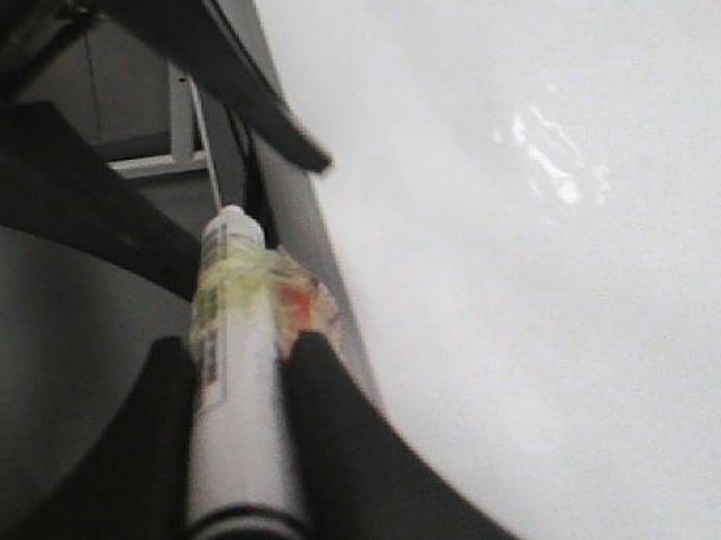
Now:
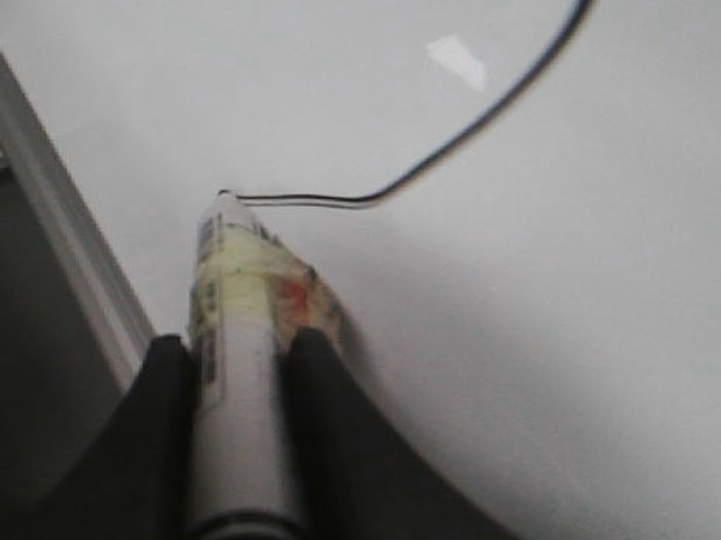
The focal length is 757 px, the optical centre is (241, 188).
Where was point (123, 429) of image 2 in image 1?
on the gripper
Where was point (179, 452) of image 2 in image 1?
on the gripper
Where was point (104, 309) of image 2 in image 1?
hidden
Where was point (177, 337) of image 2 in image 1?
on the gripper
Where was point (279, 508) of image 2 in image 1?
on the gripper
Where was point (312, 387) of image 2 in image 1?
on the gripper
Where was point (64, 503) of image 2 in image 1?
on the gripper
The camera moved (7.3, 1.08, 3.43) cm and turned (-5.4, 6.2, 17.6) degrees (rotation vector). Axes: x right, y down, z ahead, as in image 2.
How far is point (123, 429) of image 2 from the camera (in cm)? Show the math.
In image 1: it moves with the camera, so can't triangulate
Depth by eye ≈ 8.7 cm
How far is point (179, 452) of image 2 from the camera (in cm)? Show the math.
In image 1: it moves with the camera, so can't triangulate
Depth by eye ≈ 8.6 cm
